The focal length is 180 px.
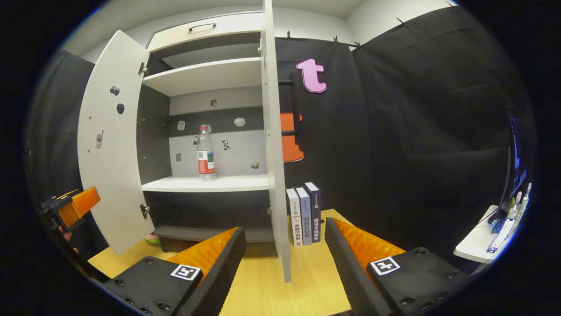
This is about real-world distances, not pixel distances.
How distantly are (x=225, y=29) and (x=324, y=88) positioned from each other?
29.65 inches

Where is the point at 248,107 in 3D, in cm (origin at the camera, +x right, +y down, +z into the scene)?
(-15.5, -27.3, 77.7)

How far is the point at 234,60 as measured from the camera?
0.479 meters

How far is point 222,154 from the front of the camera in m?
0.788

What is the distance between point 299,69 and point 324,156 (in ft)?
2.201

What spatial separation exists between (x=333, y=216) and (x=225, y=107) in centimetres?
98.4

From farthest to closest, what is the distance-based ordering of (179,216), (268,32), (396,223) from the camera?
1. (396,223)
2. (179,216)
3. (268,32)

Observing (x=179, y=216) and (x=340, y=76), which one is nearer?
(x=179, y=216)

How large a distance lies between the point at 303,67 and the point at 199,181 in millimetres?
987

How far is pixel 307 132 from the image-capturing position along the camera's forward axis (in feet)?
3.336

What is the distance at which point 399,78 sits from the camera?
2.495 feet

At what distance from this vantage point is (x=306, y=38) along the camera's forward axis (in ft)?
3.203

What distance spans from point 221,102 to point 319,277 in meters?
0.969

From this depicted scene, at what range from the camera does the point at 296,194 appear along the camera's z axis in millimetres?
728

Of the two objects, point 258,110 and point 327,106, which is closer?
point 258,110

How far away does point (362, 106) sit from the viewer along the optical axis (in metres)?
1.042

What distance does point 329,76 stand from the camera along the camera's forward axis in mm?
1012

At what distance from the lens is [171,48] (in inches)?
17.66

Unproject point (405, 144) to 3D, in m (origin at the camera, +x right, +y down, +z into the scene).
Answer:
(0.755, -0.085, 0.825)

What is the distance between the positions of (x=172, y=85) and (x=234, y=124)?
0.365 metres

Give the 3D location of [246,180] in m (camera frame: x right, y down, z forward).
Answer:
(-0.131, 0.099, 0.636)

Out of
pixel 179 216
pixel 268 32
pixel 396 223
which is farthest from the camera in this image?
pixel 396 223

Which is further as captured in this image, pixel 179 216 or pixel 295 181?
pixel 295 181
